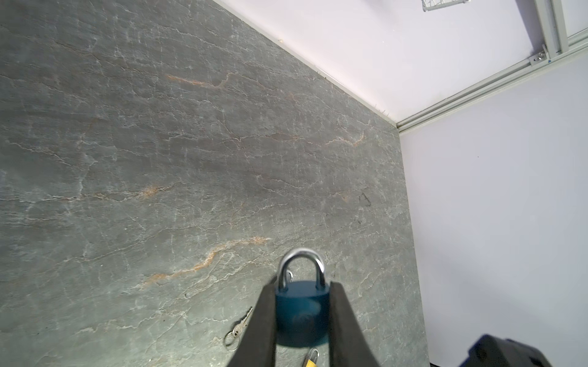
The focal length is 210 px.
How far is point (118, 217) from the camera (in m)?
0.242
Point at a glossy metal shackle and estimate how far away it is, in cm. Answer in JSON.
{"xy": [297, 253], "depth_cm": 9.1}
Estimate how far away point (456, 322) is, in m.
0.551
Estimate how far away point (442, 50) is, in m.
0.525
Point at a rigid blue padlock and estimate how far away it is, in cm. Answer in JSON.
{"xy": [301, 296], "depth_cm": 8.2}
